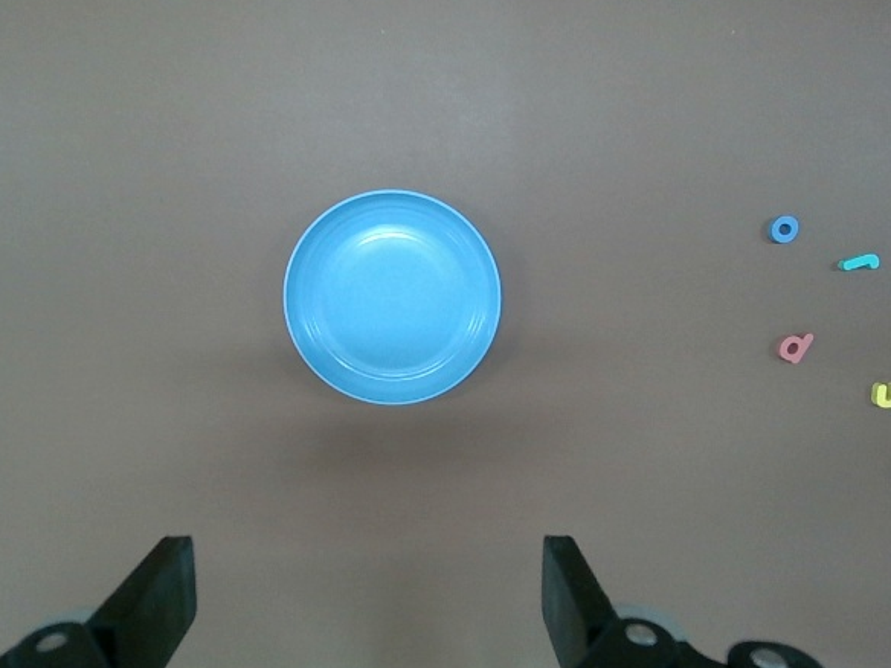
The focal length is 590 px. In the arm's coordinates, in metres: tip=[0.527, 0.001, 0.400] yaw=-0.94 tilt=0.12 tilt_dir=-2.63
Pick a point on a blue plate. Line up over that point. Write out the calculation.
Blue plate: at (391, 298)
Going straight down, the gripper lands at: (402, 302)
Offset right in the picture ≈ -0.010 m
Offset up in the picture ≈ 0.005 m
Picture right, in the arm's axes = (cos(yaw), sin(yaw)) = (cos(-0.94), sin(-0.94)) = (0.590, -0.808)
Picture up, in the arm's axes = (-sin(yaw), cos(yaw)) = (0.808, 0.590)
Move = offset right × picture right + offset up × picture up = -0.010 × (0.590, -0.808) + 0.005 × (0.808, 0.590) = (-0.002, 0.011) m
Target = tip + move = (0.527, 0.001) + (-0.002, 0.011) = (0.525, 0.012) m
Distance to move = √((-0.002)² + 0.011²) = 0.011 m
Lined up before moving (within 0.02 m)? 0.011 < 0.02, so yes
